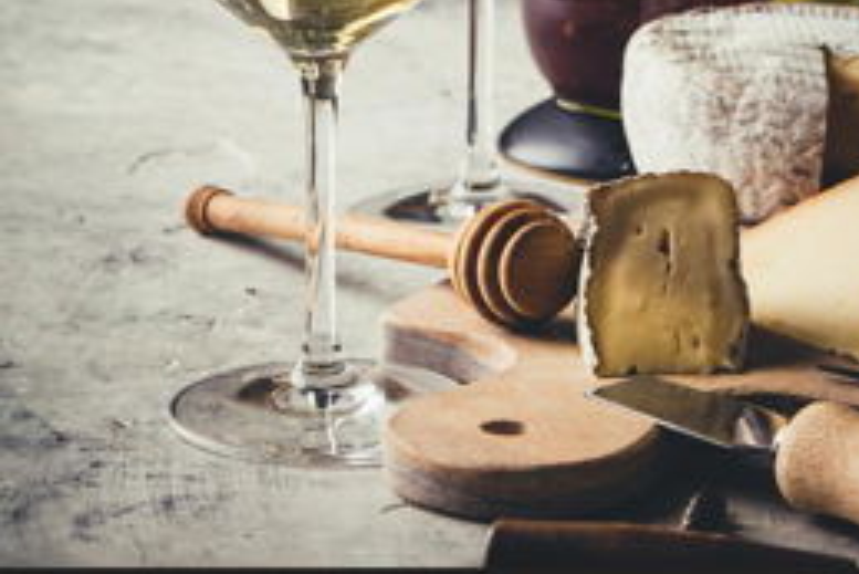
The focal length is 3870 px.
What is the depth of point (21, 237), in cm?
110.8
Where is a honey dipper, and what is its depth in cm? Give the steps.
Location: (472, 257)
Opposite edges: (184, 207), (575, 273)
Size in the image = √((575 − 184)² + (273 − 207)²) = 397 px
Real size ≈ 10.5 cm
Distance from the camera = focal length × real size / size in the image = 3870 × 10.5 / 397 = 102.4 cm
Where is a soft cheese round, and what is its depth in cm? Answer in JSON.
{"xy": [767, 87], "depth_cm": 107.9}
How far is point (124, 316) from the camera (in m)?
1.051
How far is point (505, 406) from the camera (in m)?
0.963
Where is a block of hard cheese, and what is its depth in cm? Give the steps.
Location: (661, 277)
Opposite edges: (658, 369), (668, 174)
Size in the image = √((668 − 658)² + (369 − 174)²) = 195 px
Real size ≈ 5.0 cm
Distance from the camera = focal length × real size / size in the image = 3870 × 5.0 / 195 = 99.2 cm
